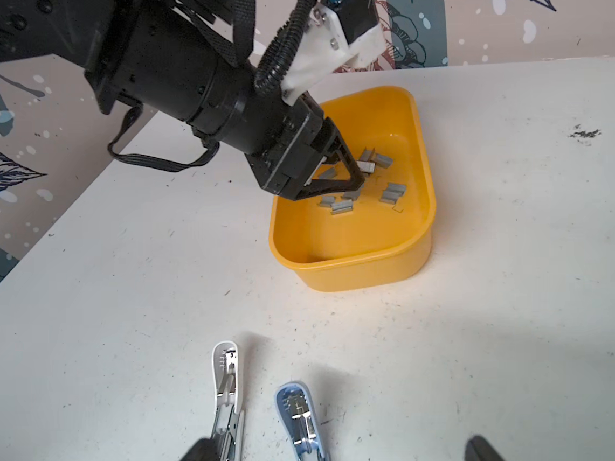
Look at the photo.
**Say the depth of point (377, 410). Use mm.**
292 millimeters

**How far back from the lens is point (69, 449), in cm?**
38.4 centimeters

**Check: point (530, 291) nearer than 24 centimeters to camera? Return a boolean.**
false

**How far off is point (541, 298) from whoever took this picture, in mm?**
293 millimeters

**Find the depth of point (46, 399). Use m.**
0.437 meters

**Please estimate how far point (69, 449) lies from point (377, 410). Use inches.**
12.6 inches

